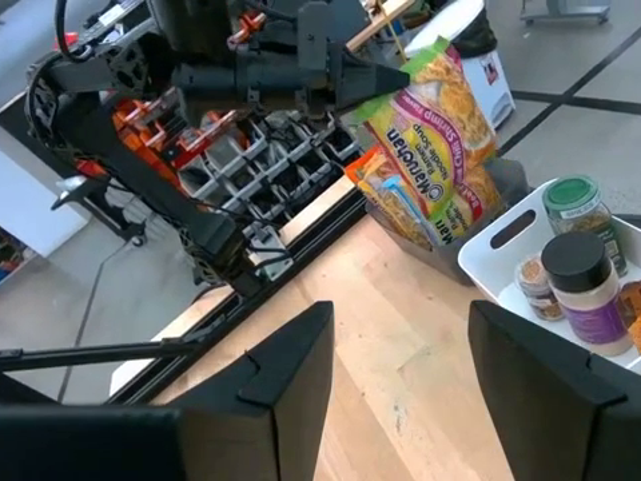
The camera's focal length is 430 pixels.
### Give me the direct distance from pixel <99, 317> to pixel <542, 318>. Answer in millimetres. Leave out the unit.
3904

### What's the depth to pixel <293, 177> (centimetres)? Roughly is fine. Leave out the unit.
248

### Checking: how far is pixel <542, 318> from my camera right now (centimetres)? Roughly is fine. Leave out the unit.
39

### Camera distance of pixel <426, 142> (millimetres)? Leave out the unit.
426

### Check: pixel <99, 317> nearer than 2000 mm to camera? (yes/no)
no

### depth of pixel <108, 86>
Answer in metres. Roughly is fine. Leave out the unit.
0.45

